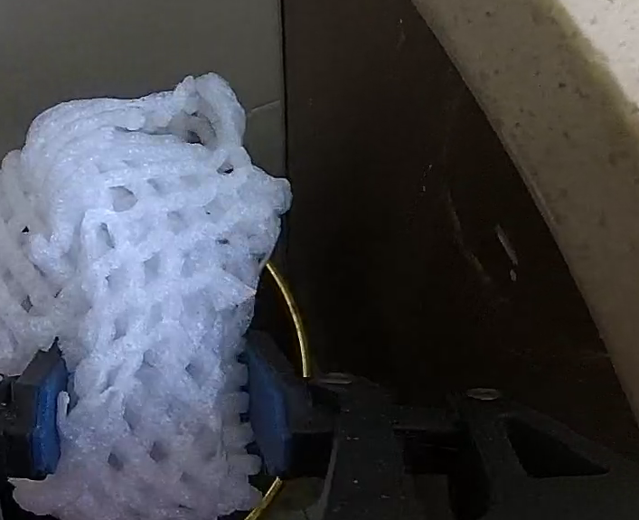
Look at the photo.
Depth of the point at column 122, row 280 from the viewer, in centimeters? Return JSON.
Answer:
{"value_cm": 10.9}
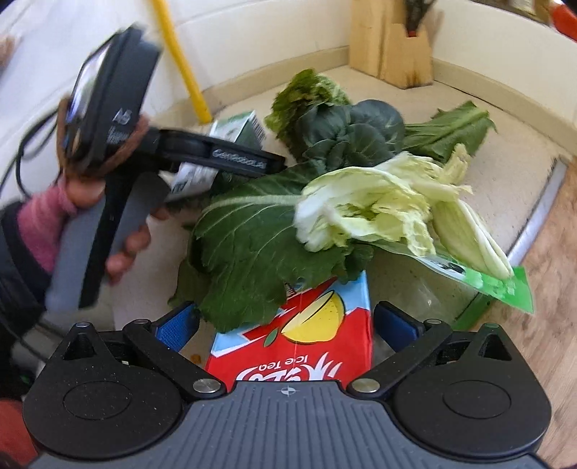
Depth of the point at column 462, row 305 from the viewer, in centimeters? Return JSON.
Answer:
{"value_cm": 14.0}
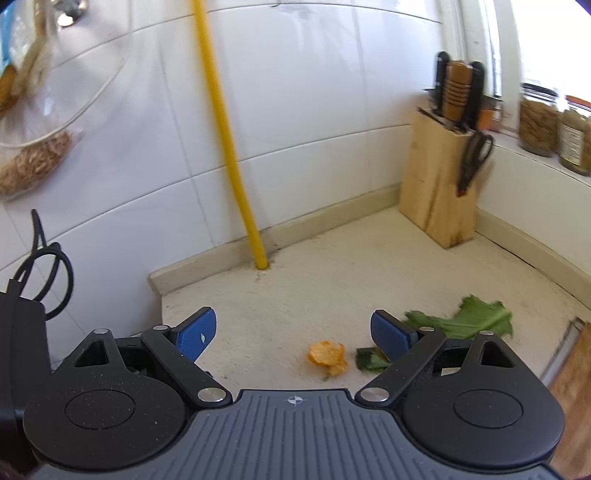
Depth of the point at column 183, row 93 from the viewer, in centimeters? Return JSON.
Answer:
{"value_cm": 32.1}
